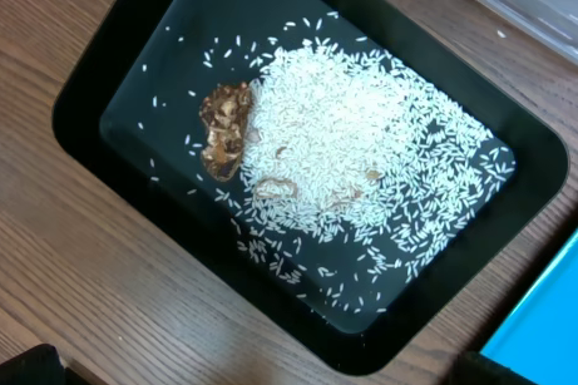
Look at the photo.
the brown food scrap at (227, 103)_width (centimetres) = 3
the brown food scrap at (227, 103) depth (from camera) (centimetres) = 25
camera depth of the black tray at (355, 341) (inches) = 11
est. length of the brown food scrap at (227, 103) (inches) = 2
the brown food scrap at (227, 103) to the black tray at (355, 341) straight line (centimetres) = 18
